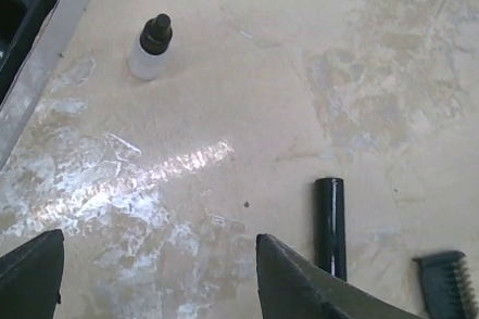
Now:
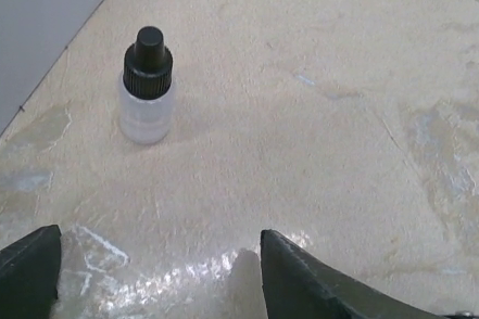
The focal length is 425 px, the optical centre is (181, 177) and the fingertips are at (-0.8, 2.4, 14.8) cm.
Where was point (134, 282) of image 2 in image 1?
[146, 166]
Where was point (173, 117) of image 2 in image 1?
[162, 61]
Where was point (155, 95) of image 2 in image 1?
[160, 53]
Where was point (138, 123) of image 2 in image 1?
[145, 68]
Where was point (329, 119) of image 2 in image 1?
[260, 62]
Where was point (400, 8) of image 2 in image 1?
out of view
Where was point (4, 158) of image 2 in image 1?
[55, 91]
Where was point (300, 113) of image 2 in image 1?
[242, 57]
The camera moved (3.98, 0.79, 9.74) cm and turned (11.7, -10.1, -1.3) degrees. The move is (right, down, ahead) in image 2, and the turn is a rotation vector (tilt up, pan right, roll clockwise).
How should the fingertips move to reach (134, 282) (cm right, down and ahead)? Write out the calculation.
Same point in image 1: (146, 166)
Lens distortion: small
Corrected for the turn = (146, 166) rotated by (-11.7, 10.1, 1.3) degrees = (221, 254)
Shift in x = 221 - 134 = 87 px
Pixels from centre = 221 - 181 = 40 px
Depth = (focal length · move right - pixels from centre · move ahead) / shift = (425 · 3.98 - 40 · 9.74) / 87 = (1691.5 - 389.6) / 87 = 1301.9 / 87 = 15.0 cm
Right of the camera = (x - centre x) · depth / focal length = (134 - 181) · 15.0 / 425 = -1.7 cm
Down from the camera = (y - centre y) · depth / focal length = (282 - 177) · 15.0 / 425 = 3.7 cm
From the fingertips = (right, down, depth) - fingertips = (-1.7, 3.7, 15.0) - (-0.8, 2.4, 14.8) = (-0.9, 1.3, 0.2) cm
Is that point where the fingertips would close? yes
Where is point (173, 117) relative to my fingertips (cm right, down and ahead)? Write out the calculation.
Same point in image 1: (162, 61)
Lens distortion: small
Corrected for the turn = (162, 61) rotated by (-11.7, 10.1, 1.3) degrees = (238, 151)
Shift in x = 238 - 173 = 65 px
Pixels from centre = 238 - 181 = 57 px
Depth = (focal length · move right - pixels from centre · move ahead) / shift = (425 · 3.98 - 57 · 9.74) / 65 = (1691.5 - 555.18) / 65 = 1136.32 / 65 = 17.5 cm
Right of the camera = (x - centre x) · depth / focal length = (173 - 181) · 17.5 / 425 = -0.3 cm
Down from the camera = (y - centre y) · depth / focal length = (117 - 177) · 17.5 / 425 = -2.5 cm
From the fingertips = (right, down, depth) - fingertips = (-0.3, -2.5, 17.5) - (-0.8, 2.4, 14.8) = (0.5, -4.9, 2.7) cm
Is that point where the fingertips would close? no
